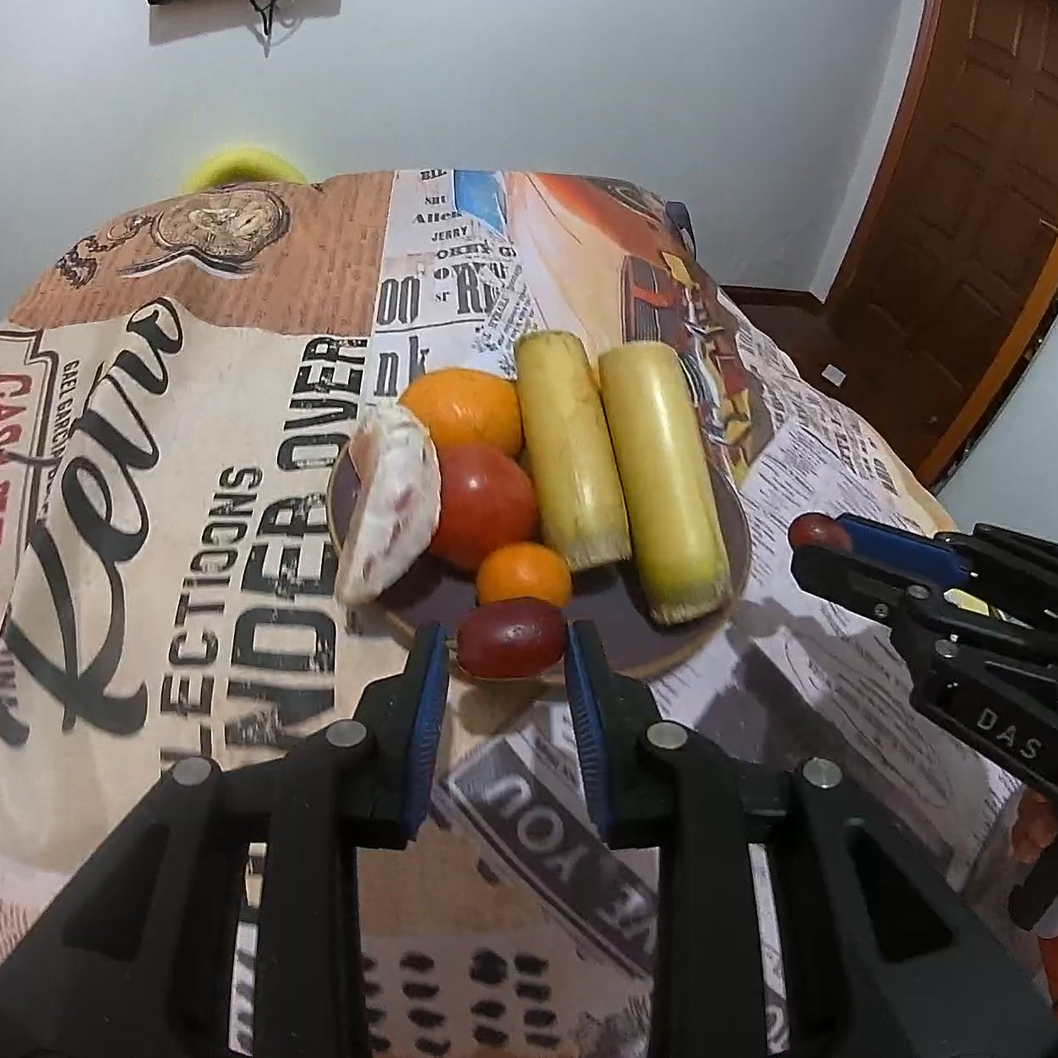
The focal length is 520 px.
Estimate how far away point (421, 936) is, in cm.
11.9
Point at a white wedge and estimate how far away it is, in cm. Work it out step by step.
Location: (391, 501)
Opposite edges: (358, 502), (438, 510)
Size in the image = √((438 - 358)² + (510 - 502)²) = 80 px
Real size ≈ 2.6 cm
Depth = focal length · real size / size in the image = 520 · 2.6 / 80 = 16.9 cm
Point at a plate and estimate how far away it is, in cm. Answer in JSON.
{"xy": [739, 543], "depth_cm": 22.3}
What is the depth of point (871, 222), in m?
1.42
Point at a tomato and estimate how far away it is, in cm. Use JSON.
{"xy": [484, 508], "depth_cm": 18.8}
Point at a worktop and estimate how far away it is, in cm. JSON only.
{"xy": [188, 552], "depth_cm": 20.0}
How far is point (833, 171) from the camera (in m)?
1.37
